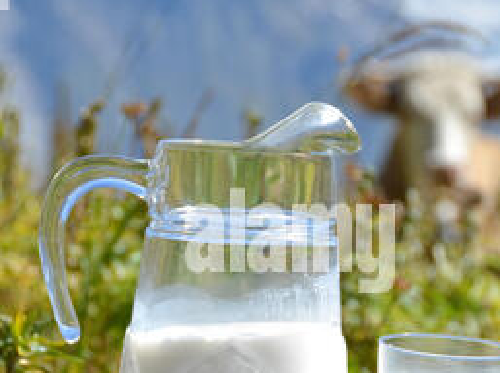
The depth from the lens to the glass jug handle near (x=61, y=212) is 94.4cm.
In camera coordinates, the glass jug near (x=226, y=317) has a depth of 89.9cm.
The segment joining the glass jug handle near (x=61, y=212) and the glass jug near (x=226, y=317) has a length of 11.8cm.
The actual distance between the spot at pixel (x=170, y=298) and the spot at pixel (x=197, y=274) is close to 2.1cm.
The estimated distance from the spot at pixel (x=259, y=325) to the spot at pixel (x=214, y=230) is 5.6cm.
